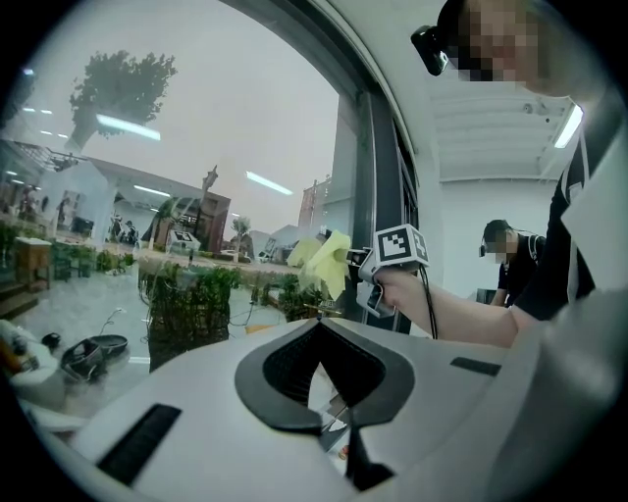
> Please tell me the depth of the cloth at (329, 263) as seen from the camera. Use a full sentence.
The cloth at (329, 263) sits 35.2 centimeters from the camera.
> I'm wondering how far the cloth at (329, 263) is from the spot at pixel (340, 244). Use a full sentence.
Measured point to point, the spot at pixel (340, 244) and the cloth at (329, 263) are 5.3 centimeters apart.
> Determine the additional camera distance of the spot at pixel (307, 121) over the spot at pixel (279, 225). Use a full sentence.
Compared with the spot at pixel (279, 225), the spot at pixel (307, 121) is farther from the lens by 8.4 centimeters.
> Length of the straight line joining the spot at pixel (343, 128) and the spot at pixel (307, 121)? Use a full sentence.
The distance of the spot at pixel (343, 128) from the spot at pixel (307, 121) is about 30.2 centimeters.
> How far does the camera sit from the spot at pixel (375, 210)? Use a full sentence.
The spot at pixel (375, 210) is at a depth of 64.8 centimeters.
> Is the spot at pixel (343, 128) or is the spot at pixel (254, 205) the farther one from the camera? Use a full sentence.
When the spot at pixel (343, 128) and the spot at pixel (254, 205) are compared by camera distance, the farther is the spot at pixel (343, 128).
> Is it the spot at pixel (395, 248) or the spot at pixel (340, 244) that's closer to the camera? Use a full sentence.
In the comparison between the spot at pixel (395, 248) and the spot at pixel (340, 244), the closer to the camera is the spot at pixel (395, 248).
